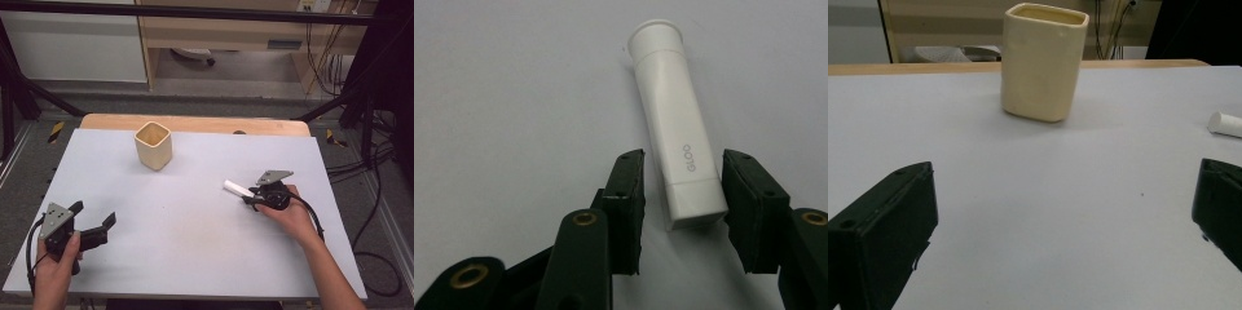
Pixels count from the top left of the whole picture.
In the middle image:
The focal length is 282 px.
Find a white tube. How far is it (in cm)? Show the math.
Pixel: (674, 122)
Edge pixels: (648, 129), (701, 116)
Size in pixels = sqrt((701 - 648)^2 + (129 - 116)^2) = 55 px
Actual size ≈ 1.8 cm
Distance = focal length * actual size / size in pixels = 282 * 1.8 / 55 = 9.2 cm
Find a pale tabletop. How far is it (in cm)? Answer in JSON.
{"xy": [483, 97], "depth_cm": 13.3}
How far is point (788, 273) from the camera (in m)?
0.062
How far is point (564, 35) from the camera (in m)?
0.156
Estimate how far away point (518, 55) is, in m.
0.148
